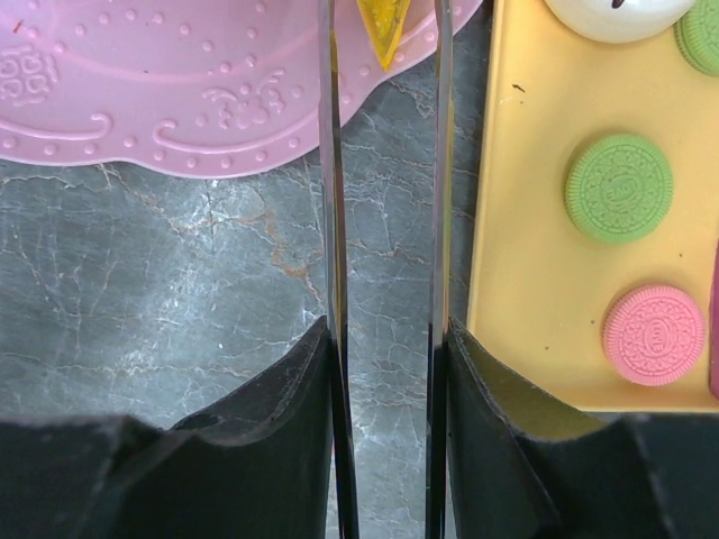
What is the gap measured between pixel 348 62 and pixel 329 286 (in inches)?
3.38

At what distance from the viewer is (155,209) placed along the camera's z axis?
0.20m

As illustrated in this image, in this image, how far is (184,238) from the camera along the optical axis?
201 millimetres

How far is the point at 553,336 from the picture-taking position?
8.05 inches

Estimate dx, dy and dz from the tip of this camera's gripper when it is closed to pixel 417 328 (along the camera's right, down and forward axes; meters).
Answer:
(0.016, 0.007, 0.058)

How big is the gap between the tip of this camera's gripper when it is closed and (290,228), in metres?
0.07

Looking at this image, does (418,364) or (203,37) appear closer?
(203,37)

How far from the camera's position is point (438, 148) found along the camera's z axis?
19.1 centimetres

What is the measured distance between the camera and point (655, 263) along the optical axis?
0.20 metres

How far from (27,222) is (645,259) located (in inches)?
10.01

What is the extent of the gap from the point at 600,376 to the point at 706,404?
49 mm

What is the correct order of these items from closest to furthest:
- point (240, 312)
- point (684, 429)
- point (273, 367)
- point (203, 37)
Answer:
point (684, 429)
point (273, 367)
point (203, 37)
point (240, 312)

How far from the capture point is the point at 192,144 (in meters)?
0.18

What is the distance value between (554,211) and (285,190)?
11.1cm

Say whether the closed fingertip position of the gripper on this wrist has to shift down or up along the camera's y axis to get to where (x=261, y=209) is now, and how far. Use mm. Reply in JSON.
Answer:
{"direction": "up", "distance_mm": 42}

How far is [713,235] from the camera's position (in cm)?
19.7

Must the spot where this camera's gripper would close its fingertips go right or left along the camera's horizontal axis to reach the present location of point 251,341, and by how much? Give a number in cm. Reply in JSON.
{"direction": "left", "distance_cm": 5.5}

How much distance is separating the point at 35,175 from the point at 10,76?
3.6cm

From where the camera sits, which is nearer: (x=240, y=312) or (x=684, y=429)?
(x=684, y=429)

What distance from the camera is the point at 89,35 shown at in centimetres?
18.4

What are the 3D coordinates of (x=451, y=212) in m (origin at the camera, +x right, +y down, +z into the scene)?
(0.038, -0.024, 0.199)

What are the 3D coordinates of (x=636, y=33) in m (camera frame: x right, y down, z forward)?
(0.100, -0.086, 0.167)

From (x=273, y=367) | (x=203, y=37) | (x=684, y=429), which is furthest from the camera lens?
(x=203, y=37)

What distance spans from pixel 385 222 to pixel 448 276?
0.114 feet

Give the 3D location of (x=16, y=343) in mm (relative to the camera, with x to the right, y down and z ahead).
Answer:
(-140, 30, 208)

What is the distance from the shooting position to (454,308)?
20.5cm

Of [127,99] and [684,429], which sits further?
[127,99]
